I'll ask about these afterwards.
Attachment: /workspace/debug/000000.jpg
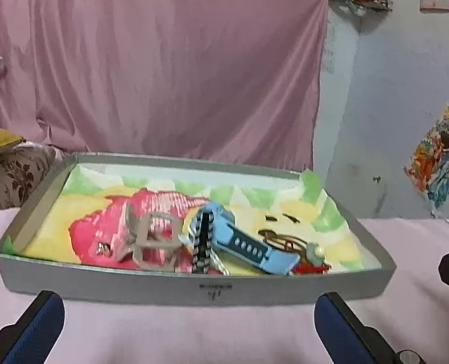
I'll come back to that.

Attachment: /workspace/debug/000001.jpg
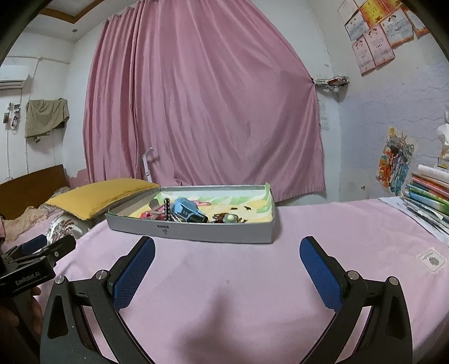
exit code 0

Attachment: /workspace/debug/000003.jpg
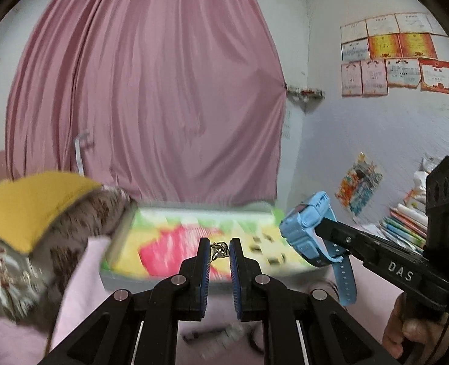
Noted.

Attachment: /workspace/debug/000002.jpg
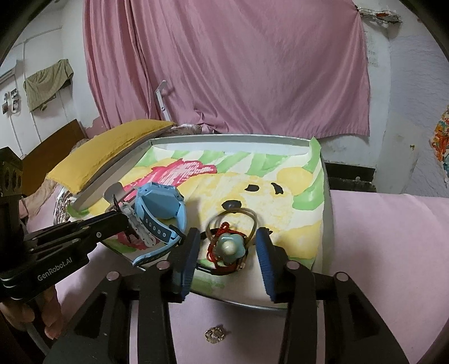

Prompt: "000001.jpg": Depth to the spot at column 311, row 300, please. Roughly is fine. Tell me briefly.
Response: About 140 mm from the camera.

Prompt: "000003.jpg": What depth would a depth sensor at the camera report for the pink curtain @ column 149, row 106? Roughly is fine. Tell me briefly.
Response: Depth: 1131 mm.

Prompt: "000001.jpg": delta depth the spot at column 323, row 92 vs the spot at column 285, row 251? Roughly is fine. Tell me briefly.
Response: The gap is 897 mm.

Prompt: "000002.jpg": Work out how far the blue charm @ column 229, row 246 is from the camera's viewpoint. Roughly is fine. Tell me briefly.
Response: Depth: 129 mm.

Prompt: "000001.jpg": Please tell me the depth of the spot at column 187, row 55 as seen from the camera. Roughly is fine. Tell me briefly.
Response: That's 1175 mm.

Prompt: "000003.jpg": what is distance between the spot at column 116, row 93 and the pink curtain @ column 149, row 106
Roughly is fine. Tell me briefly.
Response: The distance is about 274 mm.

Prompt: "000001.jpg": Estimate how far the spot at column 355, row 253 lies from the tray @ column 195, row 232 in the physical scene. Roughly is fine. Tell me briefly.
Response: The distance is about 251 mm.

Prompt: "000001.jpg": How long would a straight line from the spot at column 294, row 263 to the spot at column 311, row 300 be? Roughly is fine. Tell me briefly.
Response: It's about 67 mm.

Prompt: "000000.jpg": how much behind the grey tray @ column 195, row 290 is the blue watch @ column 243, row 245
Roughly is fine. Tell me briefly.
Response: Roughly 41 mm.

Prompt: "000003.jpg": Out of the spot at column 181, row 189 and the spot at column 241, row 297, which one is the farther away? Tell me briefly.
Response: The spot at column 181, row 189 is more distant.

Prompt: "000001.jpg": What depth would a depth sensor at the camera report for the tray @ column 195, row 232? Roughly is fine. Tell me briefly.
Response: 264 mm.

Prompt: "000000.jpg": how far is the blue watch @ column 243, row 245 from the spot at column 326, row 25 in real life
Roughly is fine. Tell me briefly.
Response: About 1426 mm apart.

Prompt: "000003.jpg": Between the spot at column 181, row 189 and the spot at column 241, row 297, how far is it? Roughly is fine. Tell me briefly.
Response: 1321 mm or so.

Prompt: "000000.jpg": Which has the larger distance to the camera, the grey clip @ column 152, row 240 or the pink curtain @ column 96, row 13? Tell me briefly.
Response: The pink curtain lies farther out.

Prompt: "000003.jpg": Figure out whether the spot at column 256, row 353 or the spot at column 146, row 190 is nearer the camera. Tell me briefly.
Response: It's the spot at column 256, row 353.

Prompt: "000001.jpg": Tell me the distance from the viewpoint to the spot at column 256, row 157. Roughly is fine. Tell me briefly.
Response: Roughly 1337 mm from the viewpoint.

